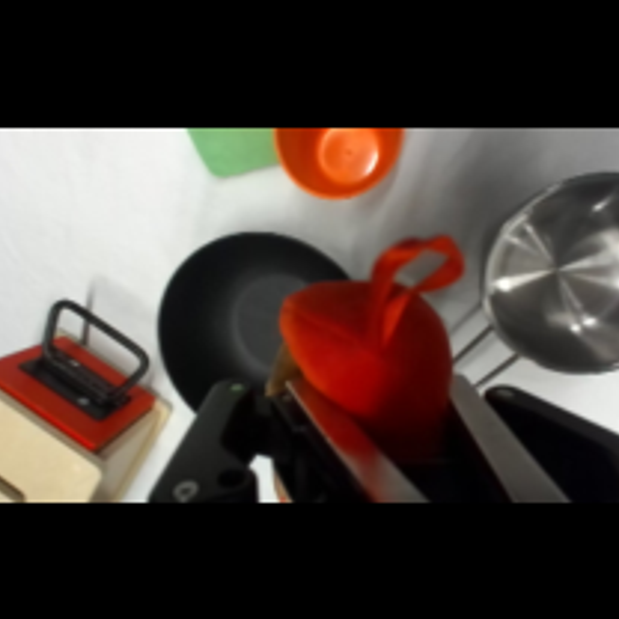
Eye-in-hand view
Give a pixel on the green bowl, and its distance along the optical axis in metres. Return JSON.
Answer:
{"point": null, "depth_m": null}
